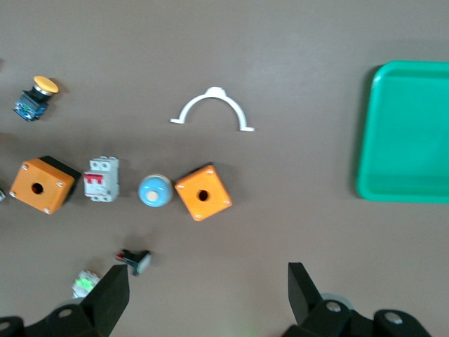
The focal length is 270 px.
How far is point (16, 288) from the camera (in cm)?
59.9
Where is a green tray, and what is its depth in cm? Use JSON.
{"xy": [404, 161], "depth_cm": 54.7}
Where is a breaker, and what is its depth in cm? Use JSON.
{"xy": [102, 187], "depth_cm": 47.7}
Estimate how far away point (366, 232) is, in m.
0.584
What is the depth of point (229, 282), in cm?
60.7
